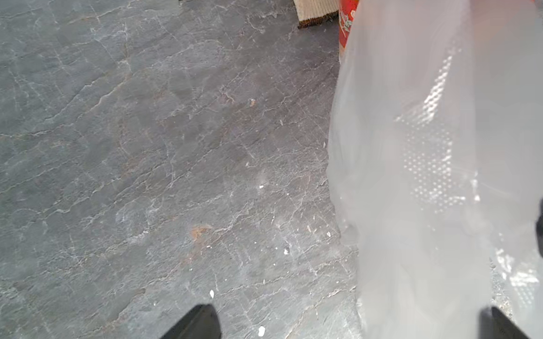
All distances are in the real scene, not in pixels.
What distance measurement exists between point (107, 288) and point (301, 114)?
0.814 ft

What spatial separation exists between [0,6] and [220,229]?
34.4 centimetres

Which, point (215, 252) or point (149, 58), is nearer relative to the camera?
point (215, 252)

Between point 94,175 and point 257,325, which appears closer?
point 257,325

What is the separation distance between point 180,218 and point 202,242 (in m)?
0.032

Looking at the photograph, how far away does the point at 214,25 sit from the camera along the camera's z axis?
38.3 cm

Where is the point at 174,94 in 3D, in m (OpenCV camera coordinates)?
(-0.102, -0.079, 0.376)

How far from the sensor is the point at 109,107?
0.382 metres

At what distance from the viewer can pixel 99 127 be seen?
380 millimetres

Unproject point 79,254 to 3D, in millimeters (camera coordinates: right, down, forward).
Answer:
(-179, 76, 361)

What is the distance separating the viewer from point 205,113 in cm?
36.7

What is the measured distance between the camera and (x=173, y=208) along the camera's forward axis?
355 mm

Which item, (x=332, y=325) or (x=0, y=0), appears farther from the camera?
(x=0, y=0)

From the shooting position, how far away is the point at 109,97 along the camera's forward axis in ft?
1.260

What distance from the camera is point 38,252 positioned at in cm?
36.6

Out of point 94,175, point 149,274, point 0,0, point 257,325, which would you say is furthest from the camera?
point 0,0

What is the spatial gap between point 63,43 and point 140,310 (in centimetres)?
28.4

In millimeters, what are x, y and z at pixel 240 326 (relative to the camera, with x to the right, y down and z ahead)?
(-25, 142, 327)

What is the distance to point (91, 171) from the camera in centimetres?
37.3

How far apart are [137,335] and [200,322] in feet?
0.916

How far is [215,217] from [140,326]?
11.2 centimetres

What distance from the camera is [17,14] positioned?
1.357ft

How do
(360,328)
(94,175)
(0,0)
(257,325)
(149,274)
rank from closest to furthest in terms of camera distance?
(360,328) → (257,325) → (149,274) → (94,175) → (0,0)
